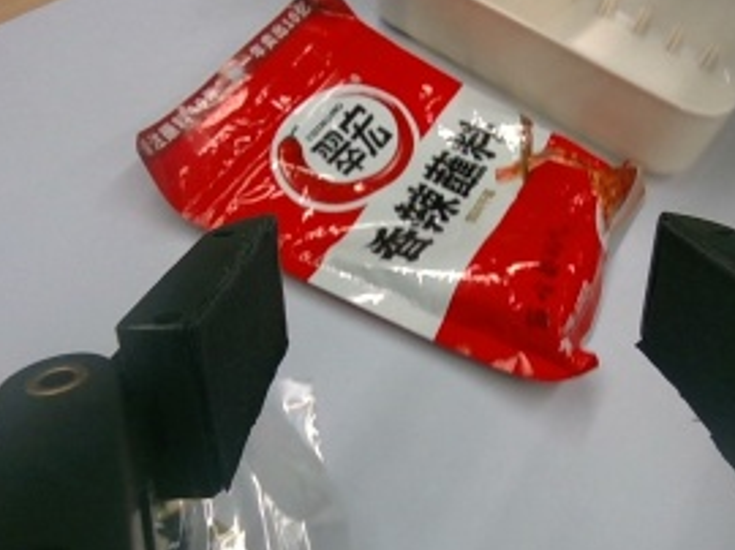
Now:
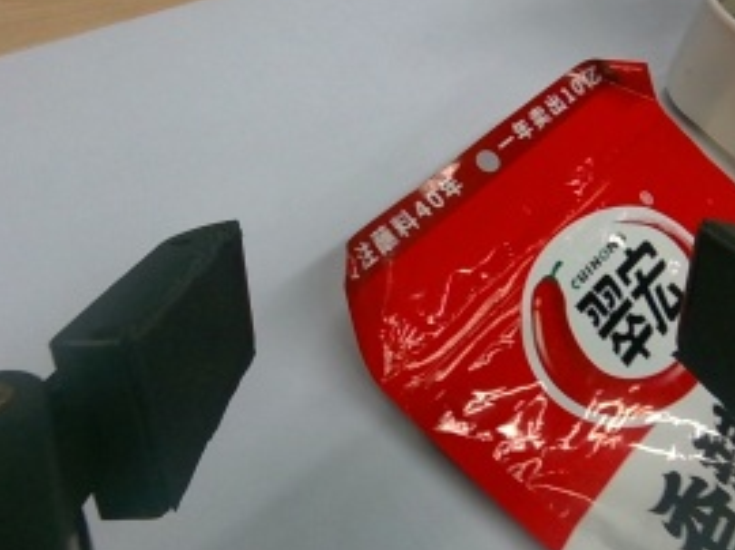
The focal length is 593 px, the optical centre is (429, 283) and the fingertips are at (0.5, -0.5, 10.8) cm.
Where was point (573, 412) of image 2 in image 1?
[314, 208]
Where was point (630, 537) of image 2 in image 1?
[352, 261]
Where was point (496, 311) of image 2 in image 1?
[256, 163]
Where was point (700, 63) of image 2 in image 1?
out of view
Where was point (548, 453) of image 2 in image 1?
[300, 232]
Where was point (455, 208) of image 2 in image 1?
[216, 106]
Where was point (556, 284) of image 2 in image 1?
[295, 139]
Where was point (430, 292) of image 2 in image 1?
[208, 159]
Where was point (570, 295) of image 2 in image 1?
[305, 144]
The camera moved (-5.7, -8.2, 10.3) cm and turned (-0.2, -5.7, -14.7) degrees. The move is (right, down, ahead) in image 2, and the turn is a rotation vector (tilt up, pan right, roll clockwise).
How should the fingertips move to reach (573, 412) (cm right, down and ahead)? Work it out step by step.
Same point in image 1: (314, 208)
Lens distortion: small
With the camera's turn undone = (314, 208) rotated by (0.2, 5.7, 14.7) degrees = (396, 188)
Disparity in y = 188 - 412 = -224 px
Pixels from centre = 188 - 283 = -95 px
Depth = (focal length * move down - pixels from centre * move ahead) / disparity = (593 * (-8.2) - (-95) * 10.3) / (-224) = (-4862.6 - (-978.5)) / (-224) = -3884.1 / (-224) = 17.3 cm
Right of the camera = (x - centre x) * depth / focal length = (573 - 429) * 17.3 / 593 = 4.2 cm
Down from the camera = (y - centre y) * depth / focal length = (412 - 283) * 17.3 / 593 = 3.8 cm
Offset = (right, down, depth) - fingertips = (4.2, 3.8, 17.3) - (0.5, -0.5, 10.8) = (3.7, 4.3, 6.5) cm
Is that point where the fingertips would close? no
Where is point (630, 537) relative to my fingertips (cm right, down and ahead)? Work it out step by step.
Same point in image 1: (352, 261)
Lens distortion: small
With the camera's turn undone = (352, 261) rotated by (0.2, 5.7, 14.7) degrees = (419, 248)
Disparity in y = 248 - 537 = -289 px
Pixels from centre = 248 - 283 = -35 px
Depth = (focal length * move down - pixels from centre * move ahead) / disparity = (593 * (-8.2) - (-35) * 10.3) / (-289) = (-4862.6 - (-360.5)) / (-289) = -4502.1 / (-289) = 15.6 cm
Right of the camera = (x - centre x) * depth / focal length = (630 - 429) * 15.6 / 593 = 5.3 cm
Down from the camera = (y - centre y) * depth / focal length = (537 - 283) * 15.6 / 593 = 6.7 cm
Offset = (right, down, depth) - fingertips = (5.3, 6.7, 15.6) - (0.5, -0.5, 10.8) = (4.8, 7.2, 4.8) cm
Is that point where the fingertips would close? no
